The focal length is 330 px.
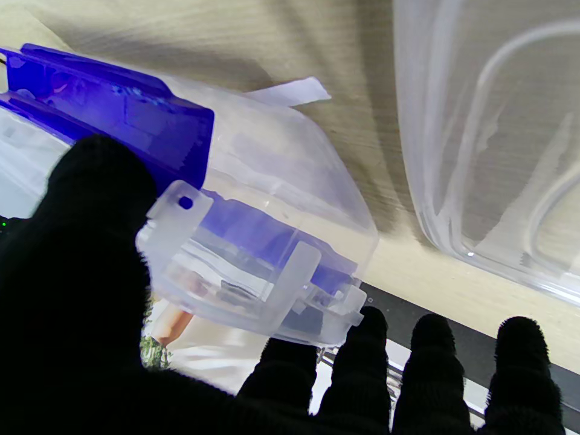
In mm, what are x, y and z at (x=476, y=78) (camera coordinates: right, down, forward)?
(42, -31, 70)

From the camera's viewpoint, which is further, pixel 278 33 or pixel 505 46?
pixel 278 33

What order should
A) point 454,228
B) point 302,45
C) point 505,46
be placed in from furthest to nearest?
point 454,228 > point 302,45 > point 505,46

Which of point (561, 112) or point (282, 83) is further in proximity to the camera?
point (282, 83)

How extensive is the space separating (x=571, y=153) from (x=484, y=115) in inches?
0.88

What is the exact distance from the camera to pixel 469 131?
0.09 metres

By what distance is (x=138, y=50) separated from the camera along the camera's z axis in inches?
6.00

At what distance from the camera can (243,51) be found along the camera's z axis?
11.1 centimetres

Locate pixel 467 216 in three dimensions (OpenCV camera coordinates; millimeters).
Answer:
(72, 0, 127)

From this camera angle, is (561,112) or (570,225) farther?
(570,225)

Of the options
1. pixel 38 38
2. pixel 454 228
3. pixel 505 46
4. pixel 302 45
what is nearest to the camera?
pixel 505 46

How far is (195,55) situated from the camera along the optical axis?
0.13 m

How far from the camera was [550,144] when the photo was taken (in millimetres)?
74

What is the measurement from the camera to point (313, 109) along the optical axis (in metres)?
0.12

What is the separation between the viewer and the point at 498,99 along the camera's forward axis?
7.2 centimetres

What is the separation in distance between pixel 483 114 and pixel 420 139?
2.3cm

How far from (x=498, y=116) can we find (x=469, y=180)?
3.3cm

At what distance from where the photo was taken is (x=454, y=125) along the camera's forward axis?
0.284 ft

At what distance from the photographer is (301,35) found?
0.09 metres

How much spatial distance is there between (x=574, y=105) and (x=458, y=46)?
2.7 cm

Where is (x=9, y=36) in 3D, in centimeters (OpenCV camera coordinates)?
(-19.0, -12.3, 24.2)

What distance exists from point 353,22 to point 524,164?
0.192 ft
